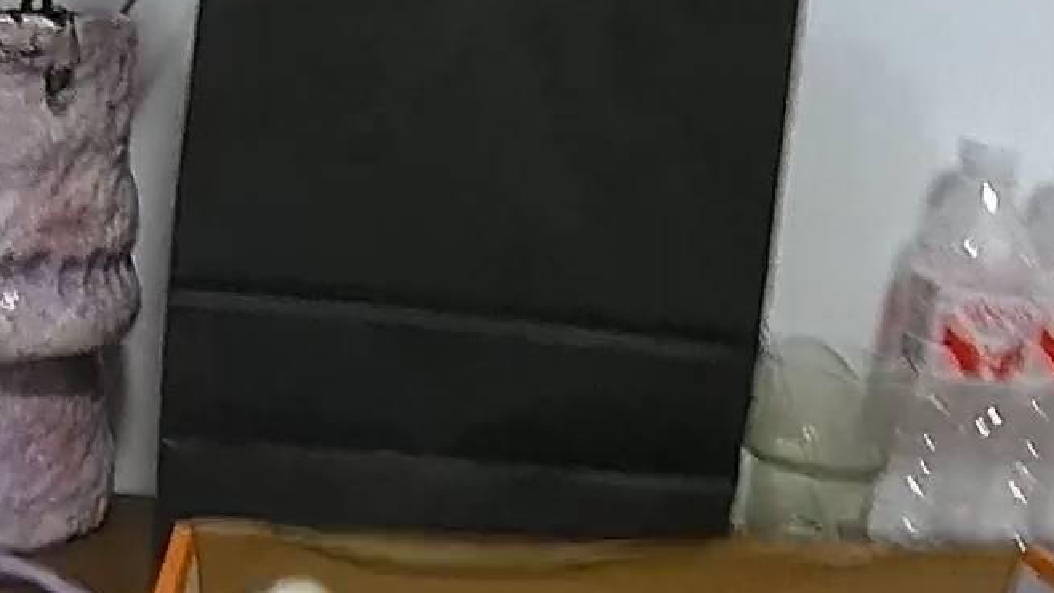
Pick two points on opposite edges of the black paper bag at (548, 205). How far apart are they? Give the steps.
True size ≈ 24.7 cm
Edges: (182, 164), (772, 231)
Size in pixels = sqrt((772 - 182)^2 + (231 - 164)^2) = 594 px
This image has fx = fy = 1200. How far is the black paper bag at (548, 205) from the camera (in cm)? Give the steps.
Distance from the camera = focal length * true size / size in pixels = 1200 * 24.7 / 594 = 49.9 cm
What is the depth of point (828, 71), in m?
0.599
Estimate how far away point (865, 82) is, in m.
0.602
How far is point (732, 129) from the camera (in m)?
0.485
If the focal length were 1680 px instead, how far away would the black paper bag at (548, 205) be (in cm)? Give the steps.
Distance from the camera = focal length * true size / size in pixels = 1680 * 24.7 / 594 = 69.9 cm
